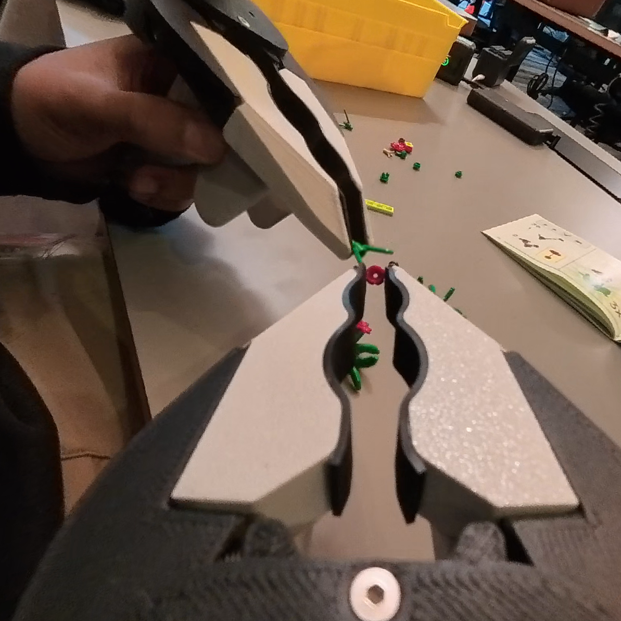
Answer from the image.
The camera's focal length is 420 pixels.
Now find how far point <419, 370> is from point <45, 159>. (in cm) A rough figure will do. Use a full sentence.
From point <45, 159> to point <419, 370> it is 21 cm.

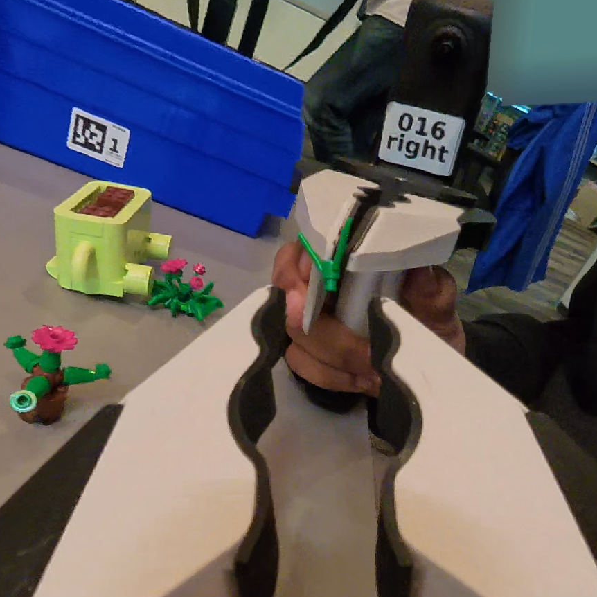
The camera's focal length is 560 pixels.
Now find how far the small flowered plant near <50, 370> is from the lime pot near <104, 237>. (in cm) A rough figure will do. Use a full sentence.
From the lime pot near <104, 237> to the small flowered plant near <50, 370> it is 10 cm.

